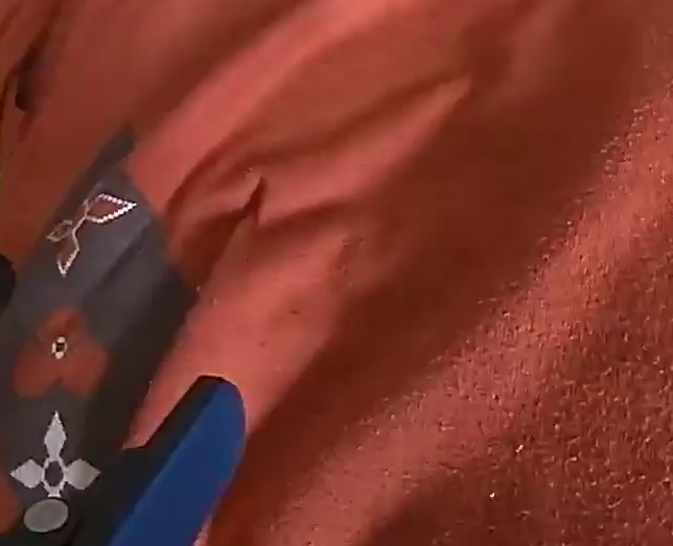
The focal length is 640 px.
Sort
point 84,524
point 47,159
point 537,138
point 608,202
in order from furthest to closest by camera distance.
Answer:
point 47,159 → point 537,138 → point 608,202 → point 84,524

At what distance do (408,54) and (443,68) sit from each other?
0.067ft

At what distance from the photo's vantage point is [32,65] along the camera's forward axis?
1.295 ft

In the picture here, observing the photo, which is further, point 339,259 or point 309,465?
point 339,259

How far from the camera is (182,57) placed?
0.331 metres

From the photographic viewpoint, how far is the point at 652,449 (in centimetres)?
15.7

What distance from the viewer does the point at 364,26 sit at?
290mm

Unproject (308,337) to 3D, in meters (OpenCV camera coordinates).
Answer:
(-0.011, 0.024, 0.240)

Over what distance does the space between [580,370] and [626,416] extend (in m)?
0.020

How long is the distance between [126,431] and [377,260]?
0.130 meters

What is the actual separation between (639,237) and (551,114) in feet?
0.215

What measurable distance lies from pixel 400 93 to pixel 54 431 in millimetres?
220

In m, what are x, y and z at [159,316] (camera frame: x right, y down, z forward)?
(-0.078, 0.020, 0.275)

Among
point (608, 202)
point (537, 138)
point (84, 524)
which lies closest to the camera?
point (84, 524)

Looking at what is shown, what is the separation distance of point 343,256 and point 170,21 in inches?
7.80

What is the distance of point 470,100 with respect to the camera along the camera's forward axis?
24.9cm

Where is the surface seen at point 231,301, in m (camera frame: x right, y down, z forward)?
(-0.041, 0.011, 0.248)

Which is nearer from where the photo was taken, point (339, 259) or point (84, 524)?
point (84, 524)

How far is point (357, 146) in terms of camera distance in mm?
265

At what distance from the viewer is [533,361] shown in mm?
187

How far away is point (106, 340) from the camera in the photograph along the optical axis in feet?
0.921

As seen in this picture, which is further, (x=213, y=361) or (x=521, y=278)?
(x=213, y=361)

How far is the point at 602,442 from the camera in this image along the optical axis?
0.166 meters
